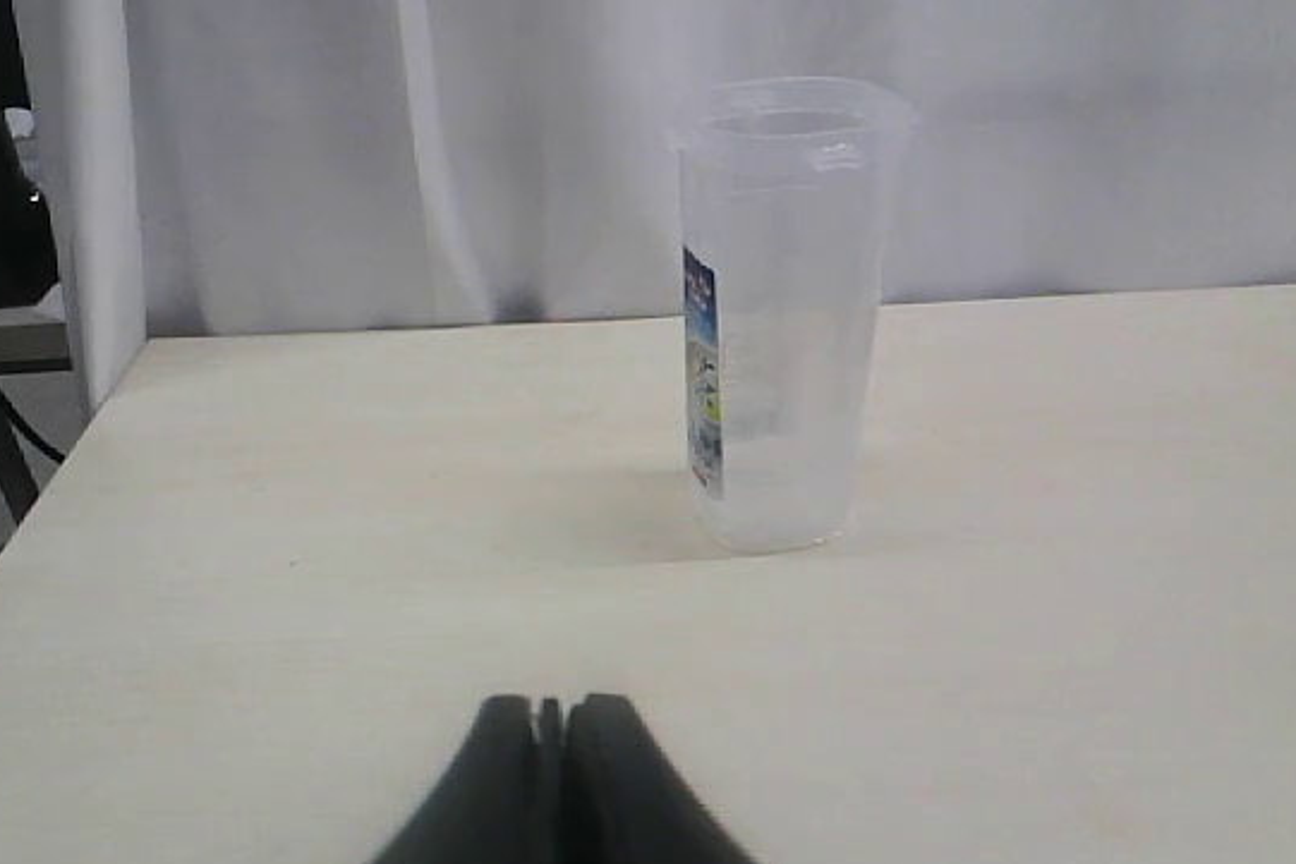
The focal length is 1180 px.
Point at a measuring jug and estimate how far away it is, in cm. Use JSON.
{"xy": [782, 312], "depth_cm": 41.8}
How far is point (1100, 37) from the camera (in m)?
0.606
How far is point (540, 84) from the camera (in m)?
0.606
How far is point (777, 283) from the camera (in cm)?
41.1
